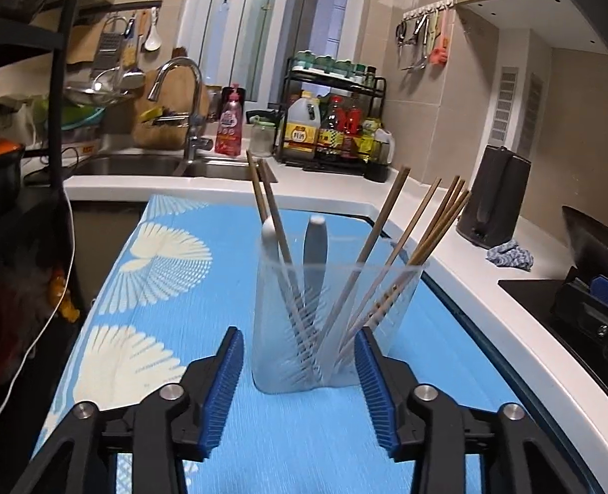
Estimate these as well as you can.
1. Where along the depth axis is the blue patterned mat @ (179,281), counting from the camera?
41.6 cm
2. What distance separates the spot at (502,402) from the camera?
29.1 cm
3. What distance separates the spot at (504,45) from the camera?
71.0 cm
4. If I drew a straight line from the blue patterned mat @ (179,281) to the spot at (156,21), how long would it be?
113.2 cm
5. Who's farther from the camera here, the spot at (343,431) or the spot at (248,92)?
the spot at (248,92)
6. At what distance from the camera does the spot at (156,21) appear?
87.1 cm
